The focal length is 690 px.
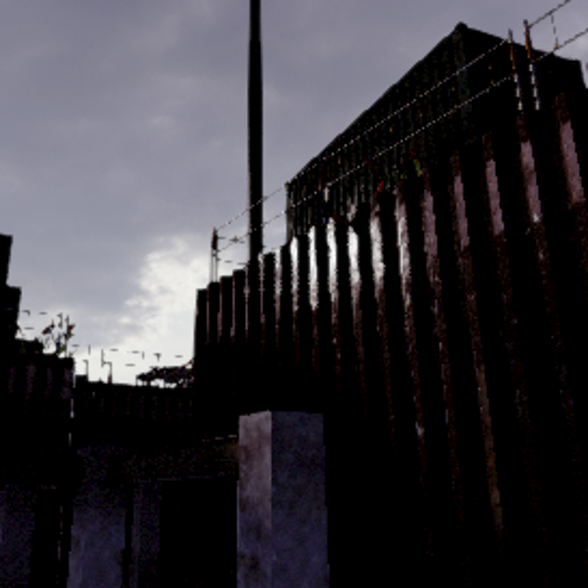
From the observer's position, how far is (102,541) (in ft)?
33.8

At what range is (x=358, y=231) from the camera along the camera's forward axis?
9.81m

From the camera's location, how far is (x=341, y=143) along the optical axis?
13081mm

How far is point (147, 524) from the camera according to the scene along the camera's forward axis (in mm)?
20919

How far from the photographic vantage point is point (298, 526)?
644 cm

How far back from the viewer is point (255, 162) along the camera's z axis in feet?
46.9

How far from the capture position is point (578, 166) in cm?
693

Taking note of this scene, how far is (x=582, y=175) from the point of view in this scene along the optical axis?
6.89 m

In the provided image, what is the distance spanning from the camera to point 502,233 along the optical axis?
763 cm

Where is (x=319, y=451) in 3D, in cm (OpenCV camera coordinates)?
(24, 146, 676)
